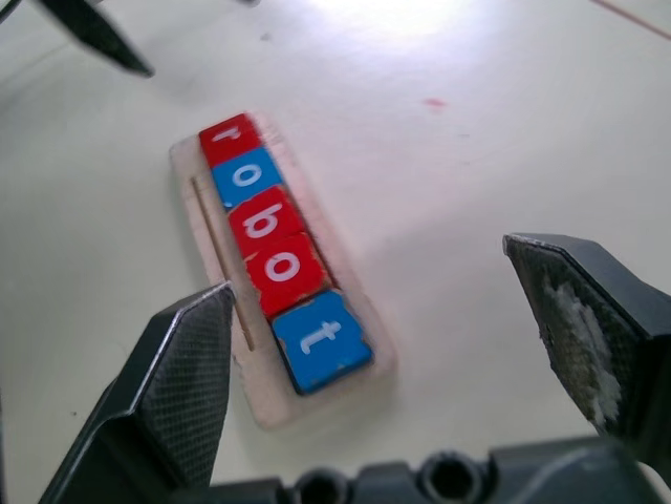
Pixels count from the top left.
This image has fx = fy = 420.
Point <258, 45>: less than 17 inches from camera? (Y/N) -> Y.
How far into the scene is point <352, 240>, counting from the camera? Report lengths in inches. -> 7.4 inches.
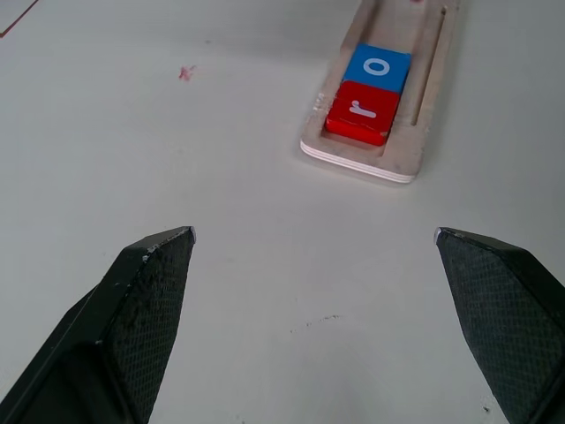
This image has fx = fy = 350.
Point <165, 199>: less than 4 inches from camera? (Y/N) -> N.
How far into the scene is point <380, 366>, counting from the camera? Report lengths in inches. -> 5.1 inches.
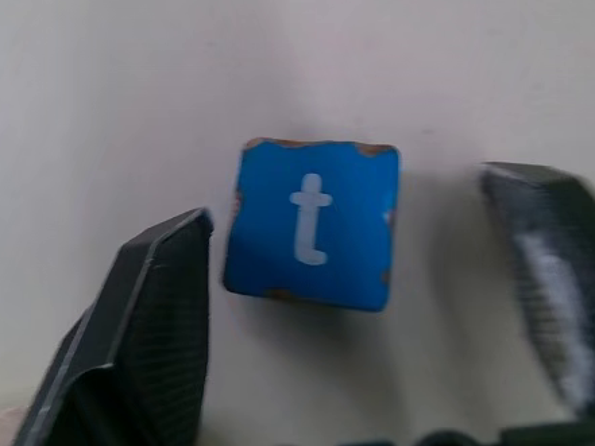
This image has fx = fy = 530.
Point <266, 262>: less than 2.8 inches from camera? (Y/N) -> N.
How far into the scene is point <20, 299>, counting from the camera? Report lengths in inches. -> 4.5 inches.
